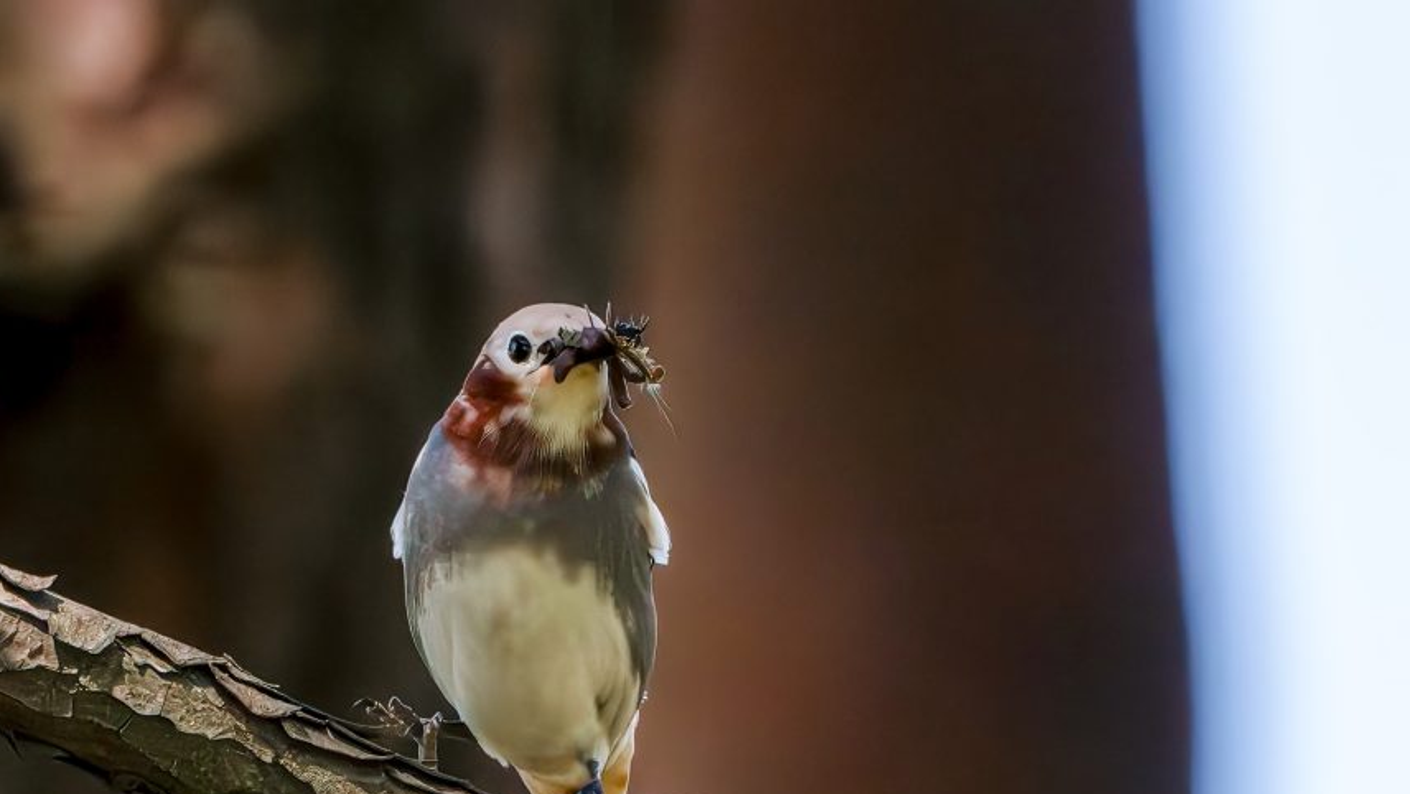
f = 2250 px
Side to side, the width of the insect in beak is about 1.7 cm.
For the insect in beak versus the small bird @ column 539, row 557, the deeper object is the small bird.
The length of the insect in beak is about 2.5 cm.
